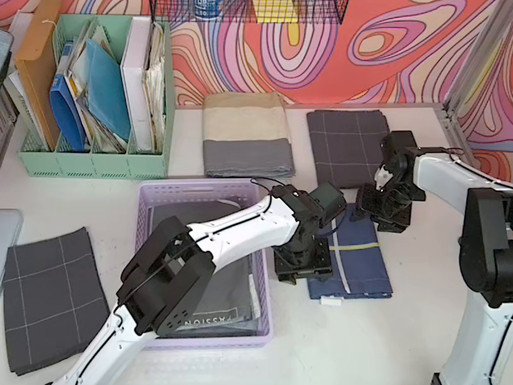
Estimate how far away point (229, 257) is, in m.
0.601
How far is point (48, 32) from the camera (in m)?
0.889
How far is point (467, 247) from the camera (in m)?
0.581
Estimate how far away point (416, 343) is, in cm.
84.5
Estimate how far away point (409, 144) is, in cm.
85.1
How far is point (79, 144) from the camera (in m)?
1.074
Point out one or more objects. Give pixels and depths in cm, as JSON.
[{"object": "white binder in organizer", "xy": [135, 60], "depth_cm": 94.9}, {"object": "blue folder in organizer", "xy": [63, 103], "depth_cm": 97.0}, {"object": "brown envelope folder", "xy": [38, 56], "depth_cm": 84.5}, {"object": "yellow sticky notes", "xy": [283, 7], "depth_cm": 92.9}]
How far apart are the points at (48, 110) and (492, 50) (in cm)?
102.4
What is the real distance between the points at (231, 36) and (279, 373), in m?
0.732
